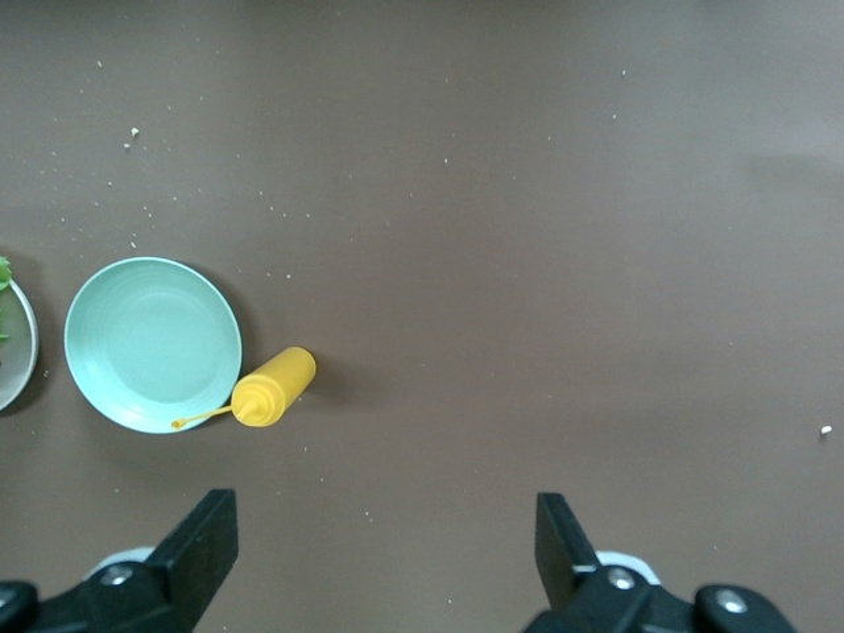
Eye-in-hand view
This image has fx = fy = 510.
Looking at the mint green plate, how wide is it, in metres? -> roughly 0.196m
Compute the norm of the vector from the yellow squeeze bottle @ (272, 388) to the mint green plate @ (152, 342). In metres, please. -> roughly 0.228m
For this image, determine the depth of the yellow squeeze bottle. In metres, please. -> roughly 0.444m
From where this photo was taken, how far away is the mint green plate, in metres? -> roughly 0.581m
